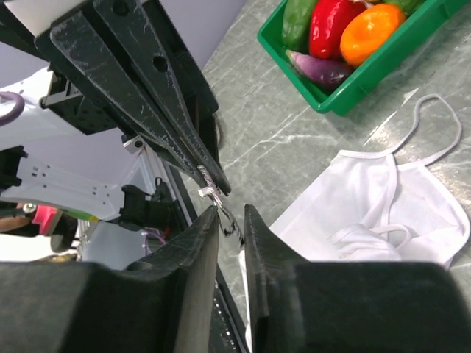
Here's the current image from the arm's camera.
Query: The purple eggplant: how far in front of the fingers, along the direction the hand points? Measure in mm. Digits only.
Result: 304
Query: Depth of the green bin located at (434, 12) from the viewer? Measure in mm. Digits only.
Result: 341
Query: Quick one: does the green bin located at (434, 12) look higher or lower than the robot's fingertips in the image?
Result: higher
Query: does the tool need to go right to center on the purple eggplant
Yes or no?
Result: yes
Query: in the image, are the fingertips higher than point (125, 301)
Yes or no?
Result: yes
